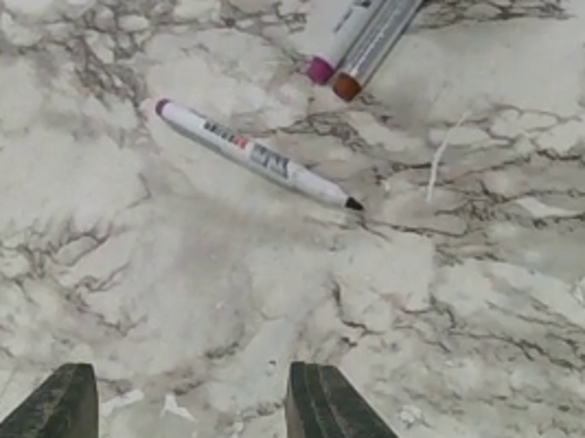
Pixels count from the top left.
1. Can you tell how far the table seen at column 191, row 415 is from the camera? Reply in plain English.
Approximately 35.6 cm.
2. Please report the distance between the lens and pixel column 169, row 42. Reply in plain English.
It's roughly 48.3 cm from the lens.
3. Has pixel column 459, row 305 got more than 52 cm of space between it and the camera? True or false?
false
